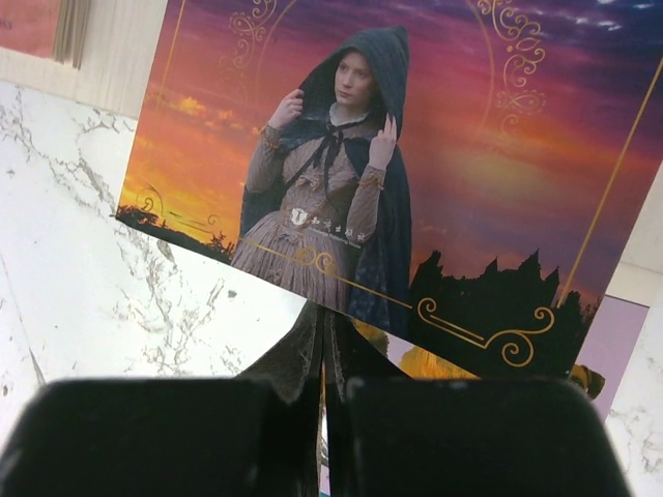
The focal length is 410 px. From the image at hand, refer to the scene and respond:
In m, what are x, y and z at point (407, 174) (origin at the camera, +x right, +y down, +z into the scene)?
(0.021, -0.020, 0.110)

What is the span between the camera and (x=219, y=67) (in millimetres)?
123

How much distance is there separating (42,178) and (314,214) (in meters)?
0.21

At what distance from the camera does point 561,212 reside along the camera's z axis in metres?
0.10

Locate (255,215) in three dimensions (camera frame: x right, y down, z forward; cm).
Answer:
(-2.2, -1.0, 12.2)

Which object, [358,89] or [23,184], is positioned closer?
[358,89]

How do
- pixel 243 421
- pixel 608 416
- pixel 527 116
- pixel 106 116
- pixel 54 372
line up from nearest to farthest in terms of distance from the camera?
pixel 243 421
pixel 527 116
pixel 608 416
pixel 106 116
pixel 54 372

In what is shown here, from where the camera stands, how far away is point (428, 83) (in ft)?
0.35

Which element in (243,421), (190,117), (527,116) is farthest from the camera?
(190,117)

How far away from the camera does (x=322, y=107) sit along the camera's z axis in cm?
11.5

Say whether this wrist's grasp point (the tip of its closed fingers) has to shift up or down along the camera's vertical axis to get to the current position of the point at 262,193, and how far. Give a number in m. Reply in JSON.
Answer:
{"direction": "up", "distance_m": 0.038}

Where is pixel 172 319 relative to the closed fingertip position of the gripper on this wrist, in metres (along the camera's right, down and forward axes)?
(-0.091, 0.021, 0.091)

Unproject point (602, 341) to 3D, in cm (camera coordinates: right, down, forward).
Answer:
(12.8, 4.3, 18.8)

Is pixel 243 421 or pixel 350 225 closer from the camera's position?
pixel 243 421

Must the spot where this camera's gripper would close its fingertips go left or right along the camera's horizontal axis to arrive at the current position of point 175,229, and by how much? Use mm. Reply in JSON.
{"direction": "left", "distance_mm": 48}

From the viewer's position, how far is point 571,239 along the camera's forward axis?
100mm

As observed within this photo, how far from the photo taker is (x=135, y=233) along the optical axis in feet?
0.78

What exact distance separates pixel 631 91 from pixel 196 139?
0.12m

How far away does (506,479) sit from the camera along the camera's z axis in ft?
0.10

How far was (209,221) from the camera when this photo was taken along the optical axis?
127 mm

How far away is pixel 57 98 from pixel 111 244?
0.294 feet

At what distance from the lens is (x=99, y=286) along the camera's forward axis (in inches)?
9.63

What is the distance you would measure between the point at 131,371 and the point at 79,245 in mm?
83

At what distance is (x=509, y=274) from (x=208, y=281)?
173 mm

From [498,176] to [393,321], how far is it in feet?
0.16

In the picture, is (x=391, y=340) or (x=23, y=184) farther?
(x=23, y=184)

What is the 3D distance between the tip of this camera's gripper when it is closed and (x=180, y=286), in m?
0.12
